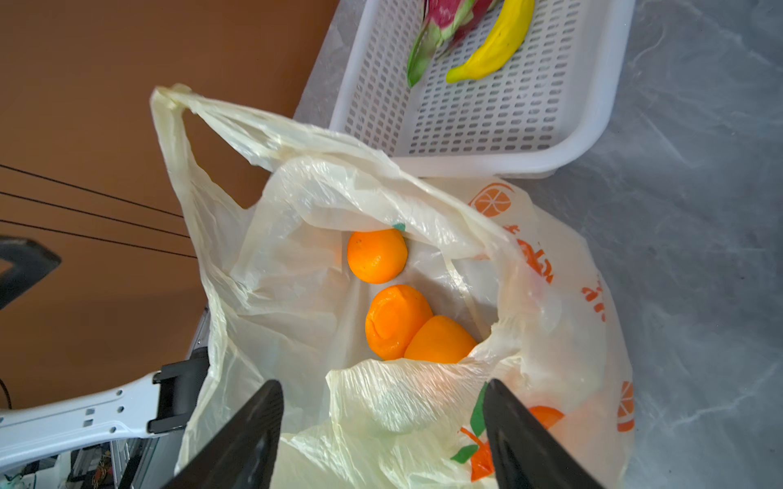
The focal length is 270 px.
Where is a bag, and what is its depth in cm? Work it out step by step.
Location: (373, 418)
Opposite edges: (204, 286), (605, 286)
Apparent span = 605 − 204 = 401 px
Actual span ≈ 29.3 cm
Distance from the camera = focal length × actual span / apparent span = 270 × 29.3 / 401 = 19.7 cm
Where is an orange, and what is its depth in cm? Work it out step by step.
Location: (401, 311)
Opposite edges: (371, 349), (416, 290)
Apparent span = √((416 − 371)² + (349 − 290)²) = 74 px
Actual span ≈ 7.5 cm
Distance from the camera = focal length × actual span / apparent span = 270 × 7.5 / 74 = 27.4 cm
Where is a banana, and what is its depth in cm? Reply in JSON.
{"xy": [504, 41], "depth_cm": 29.6}
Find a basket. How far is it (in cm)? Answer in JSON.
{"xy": [515, 123], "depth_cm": 30.1}
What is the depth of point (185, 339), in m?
0.62
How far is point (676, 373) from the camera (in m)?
0.19
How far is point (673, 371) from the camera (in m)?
0.19
